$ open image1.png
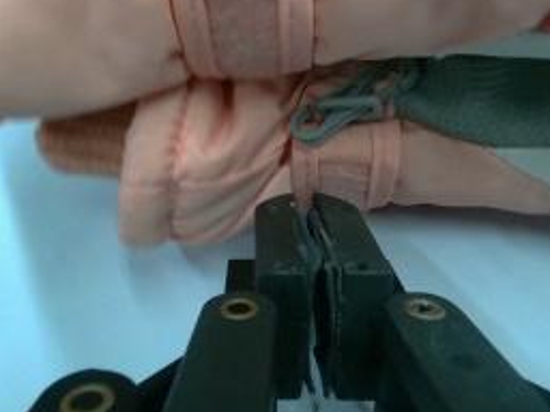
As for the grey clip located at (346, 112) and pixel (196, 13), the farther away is the grey clip located at (346, 112).
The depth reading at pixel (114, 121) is 0.121 m.
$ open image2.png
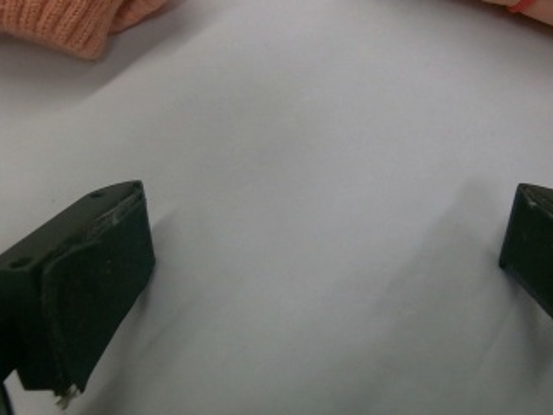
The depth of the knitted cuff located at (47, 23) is 0.114 m.
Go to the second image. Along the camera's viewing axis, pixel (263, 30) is 0.132 m out.
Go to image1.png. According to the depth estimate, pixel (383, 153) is 0.123 m from the camera.
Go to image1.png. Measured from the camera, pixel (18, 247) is 0.142 m away.
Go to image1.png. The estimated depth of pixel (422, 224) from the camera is 0.129 m.
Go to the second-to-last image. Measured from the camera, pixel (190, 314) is 0.125 m away.
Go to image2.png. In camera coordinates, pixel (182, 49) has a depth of 0.129 m.
